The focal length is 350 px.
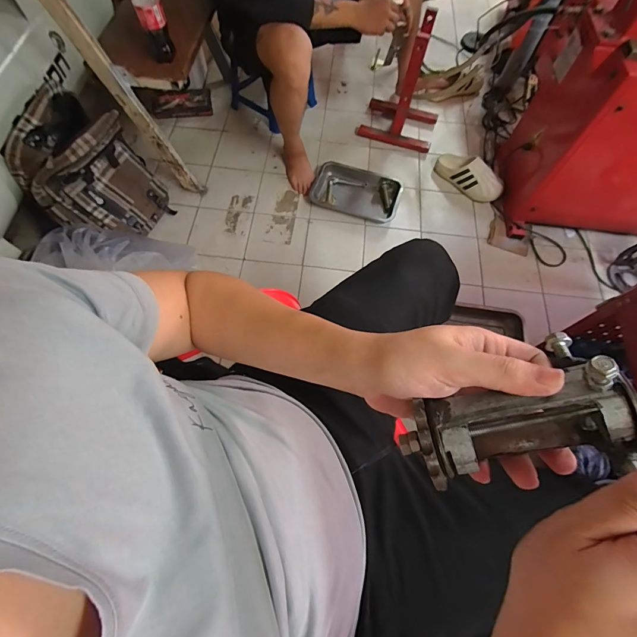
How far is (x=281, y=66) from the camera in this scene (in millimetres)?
837

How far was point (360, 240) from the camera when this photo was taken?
117.6 centimetres

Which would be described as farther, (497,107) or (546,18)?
(497,107)

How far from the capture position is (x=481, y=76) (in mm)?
1398

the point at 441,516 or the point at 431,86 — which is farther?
the point at 431,86

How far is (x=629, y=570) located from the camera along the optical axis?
144mm

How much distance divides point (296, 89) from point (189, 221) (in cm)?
52.3

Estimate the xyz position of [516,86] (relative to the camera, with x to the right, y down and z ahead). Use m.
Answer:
(0.810, -0.952, 1.435)

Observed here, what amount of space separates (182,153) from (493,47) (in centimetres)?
126.3

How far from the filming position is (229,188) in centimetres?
123.6

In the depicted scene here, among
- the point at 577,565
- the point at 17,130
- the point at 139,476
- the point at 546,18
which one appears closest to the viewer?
the point at 577,565

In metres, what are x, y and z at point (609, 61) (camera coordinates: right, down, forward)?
(0.669, -0.590, 0.805)

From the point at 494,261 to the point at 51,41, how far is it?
55.88 inches

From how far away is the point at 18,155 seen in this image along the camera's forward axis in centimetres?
79.9

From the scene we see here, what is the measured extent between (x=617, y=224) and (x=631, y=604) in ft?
4.695

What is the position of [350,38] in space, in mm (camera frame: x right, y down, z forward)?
(106, -919, 1147)

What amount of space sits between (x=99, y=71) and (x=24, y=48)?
10.88 inches

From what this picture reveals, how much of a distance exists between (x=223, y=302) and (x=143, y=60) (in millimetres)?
900

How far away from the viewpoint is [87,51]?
31.49 inches

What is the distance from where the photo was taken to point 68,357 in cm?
19.9

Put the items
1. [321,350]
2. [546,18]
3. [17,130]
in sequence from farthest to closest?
1. [546,18]
2. [17,130]
3. [321,350]

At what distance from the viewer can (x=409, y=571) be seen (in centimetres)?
36.1
